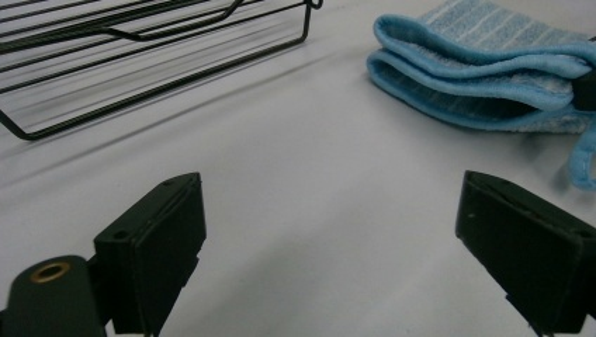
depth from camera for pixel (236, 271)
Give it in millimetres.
Approx. 137 mm.

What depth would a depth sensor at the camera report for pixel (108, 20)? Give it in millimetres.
Approx. 250 mm.

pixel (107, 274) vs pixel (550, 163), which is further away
Pixel (550, 163).

